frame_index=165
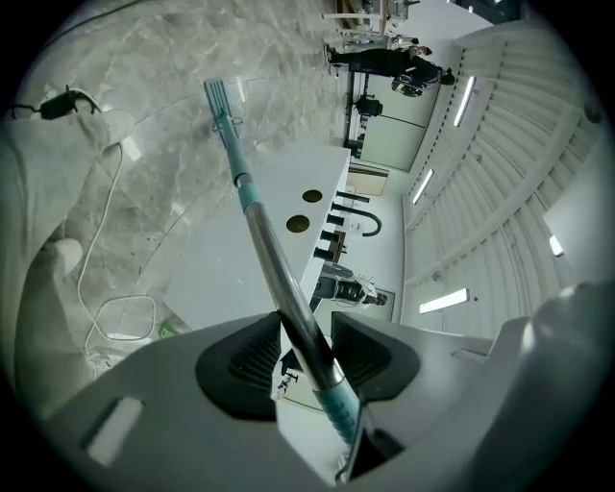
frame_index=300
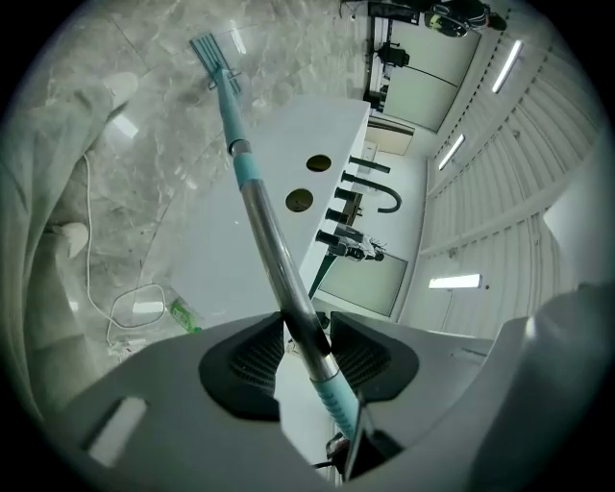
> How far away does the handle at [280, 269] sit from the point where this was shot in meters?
Around 0.1 meters
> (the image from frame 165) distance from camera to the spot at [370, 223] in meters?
Around 4.6 meters
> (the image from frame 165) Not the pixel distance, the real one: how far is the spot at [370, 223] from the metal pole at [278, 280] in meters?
Around 5.0 meters
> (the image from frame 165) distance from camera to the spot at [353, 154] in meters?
Around 4.5 meters
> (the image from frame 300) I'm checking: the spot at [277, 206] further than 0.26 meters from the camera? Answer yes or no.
Yes
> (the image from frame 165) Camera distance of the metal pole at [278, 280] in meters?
Around 0.1 meters
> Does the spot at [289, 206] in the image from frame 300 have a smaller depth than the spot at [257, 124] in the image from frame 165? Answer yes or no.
Yes
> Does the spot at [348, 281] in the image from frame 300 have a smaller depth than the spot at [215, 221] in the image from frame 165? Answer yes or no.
No
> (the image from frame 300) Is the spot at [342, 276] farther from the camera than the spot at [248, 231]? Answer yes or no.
Yes
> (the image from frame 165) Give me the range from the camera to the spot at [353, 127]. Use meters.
Around 3.9 meters
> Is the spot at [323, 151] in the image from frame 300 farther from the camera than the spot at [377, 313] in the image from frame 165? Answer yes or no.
No
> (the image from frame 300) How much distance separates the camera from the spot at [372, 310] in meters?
Around 3.4 meters
